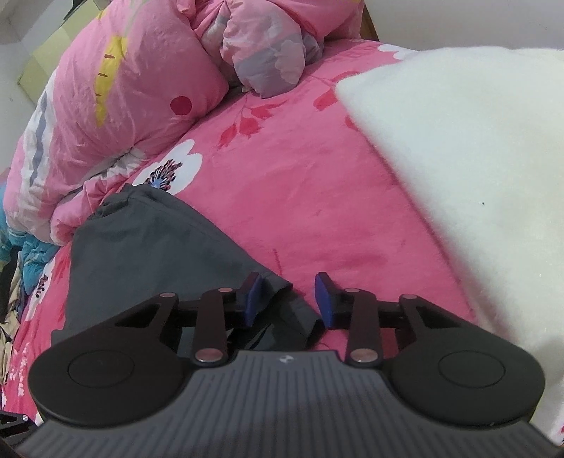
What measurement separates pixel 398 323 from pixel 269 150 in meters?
0.211

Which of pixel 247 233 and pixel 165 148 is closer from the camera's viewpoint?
pixel 247 233

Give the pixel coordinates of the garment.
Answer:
[148, 247]

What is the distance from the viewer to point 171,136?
0.499 meters

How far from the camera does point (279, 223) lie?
0.600ft

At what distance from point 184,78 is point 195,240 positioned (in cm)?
40.8

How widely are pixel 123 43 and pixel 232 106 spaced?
27.8cm

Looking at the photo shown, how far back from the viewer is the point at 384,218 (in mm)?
144

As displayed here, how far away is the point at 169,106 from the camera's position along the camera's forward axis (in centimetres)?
46.0

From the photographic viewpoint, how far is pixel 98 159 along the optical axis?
1.616 feet

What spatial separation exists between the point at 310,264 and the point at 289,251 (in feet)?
0.063

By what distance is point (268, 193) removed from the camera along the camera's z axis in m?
0.210

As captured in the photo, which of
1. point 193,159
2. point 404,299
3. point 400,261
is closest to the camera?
point 404,299

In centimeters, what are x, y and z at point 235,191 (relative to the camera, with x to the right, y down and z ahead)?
(-4.8, -3.2, 23.8)

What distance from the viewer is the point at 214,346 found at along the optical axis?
0.062 meters

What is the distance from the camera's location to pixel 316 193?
18.3cm

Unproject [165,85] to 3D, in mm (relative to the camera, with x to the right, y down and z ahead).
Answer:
(-242, -277, 428)

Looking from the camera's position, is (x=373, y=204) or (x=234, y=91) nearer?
(x=373, y=204)
